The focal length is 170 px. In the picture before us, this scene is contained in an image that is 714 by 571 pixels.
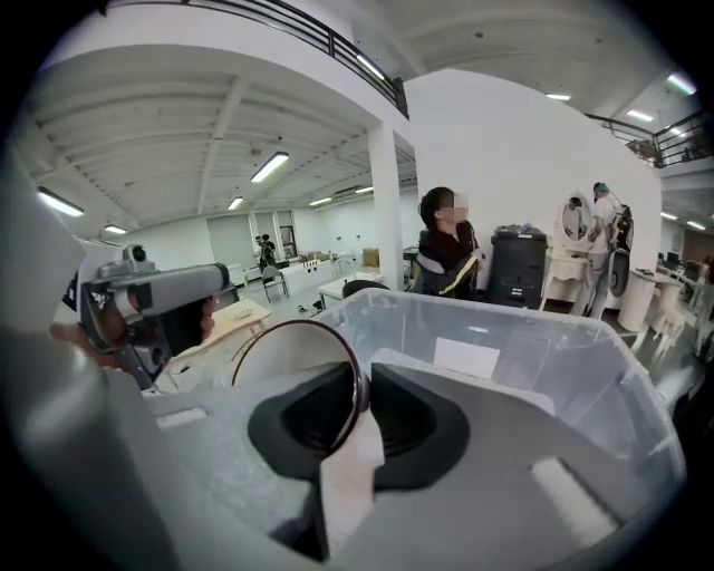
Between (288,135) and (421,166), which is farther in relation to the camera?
(421,166)

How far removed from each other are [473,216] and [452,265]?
171.5 centimetres

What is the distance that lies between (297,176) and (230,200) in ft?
7.53

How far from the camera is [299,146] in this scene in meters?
2.14

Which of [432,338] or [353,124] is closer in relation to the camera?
[432,338]

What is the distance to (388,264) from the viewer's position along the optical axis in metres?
2.05

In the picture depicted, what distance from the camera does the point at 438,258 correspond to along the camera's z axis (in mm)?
877

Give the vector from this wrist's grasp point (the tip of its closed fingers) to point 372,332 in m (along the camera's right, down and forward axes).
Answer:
(0.039, 0.109, 0.396)

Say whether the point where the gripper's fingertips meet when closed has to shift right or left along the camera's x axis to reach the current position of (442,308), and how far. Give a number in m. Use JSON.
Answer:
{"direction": "right", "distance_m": 0.194}

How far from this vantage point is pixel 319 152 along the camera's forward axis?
2.46 m

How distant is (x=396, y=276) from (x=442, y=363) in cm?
167.7

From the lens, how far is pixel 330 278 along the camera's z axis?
16.482 ft

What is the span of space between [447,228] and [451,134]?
84.16 inches

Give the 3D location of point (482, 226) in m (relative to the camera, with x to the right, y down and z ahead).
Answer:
(1.653, -0.732, 1.954)

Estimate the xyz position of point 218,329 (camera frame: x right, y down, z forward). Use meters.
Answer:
(-1.291, 0.443, 1.207)

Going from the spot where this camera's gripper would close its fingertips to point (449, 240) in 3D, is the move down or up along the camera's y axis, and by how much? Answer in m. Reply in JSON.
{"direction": "up", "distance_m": 0.278}

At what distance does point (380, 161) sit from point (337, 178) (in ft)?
9.72

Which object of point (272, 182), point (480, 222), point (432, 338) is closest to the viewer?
point (432, 338)

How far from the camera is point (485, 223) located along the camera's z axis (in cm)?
191.3

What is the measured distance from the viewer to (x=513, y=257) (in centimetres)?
128.5

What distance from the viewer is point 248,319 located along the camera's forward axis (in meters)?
1.37

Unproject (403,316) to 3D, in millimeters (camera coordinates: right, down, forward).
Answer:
(111, 96, 434)

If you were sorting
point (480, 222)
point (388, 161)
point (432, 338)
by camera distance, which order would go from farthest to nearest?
point (480, 222)
point (388, 161)
point (432, 338)

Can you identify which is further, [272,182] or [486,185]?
[272,182]

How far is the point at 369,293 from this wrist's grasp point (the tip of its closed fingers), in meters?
0.37

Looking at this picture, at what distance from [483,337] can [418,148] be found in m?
2.85

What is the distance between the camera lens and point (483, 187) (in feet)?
5.84
